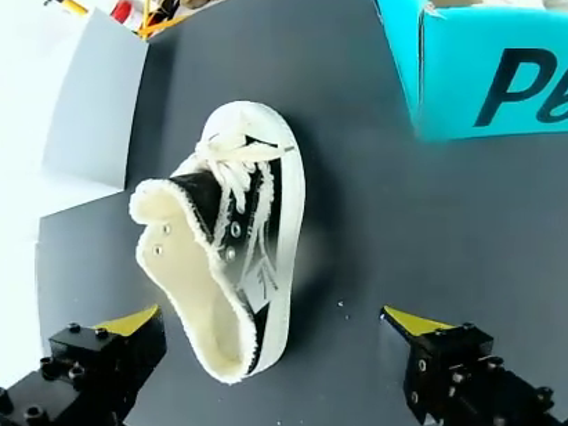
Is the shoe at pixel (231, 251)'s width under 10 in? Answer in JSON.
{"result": true}
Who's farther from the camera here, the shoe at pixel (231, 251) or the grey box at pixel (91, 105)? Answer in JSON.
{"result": "grey box"}
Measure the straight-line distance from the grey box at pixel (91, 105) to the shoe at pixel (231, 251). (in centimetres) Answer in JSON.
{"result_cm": 32.5}
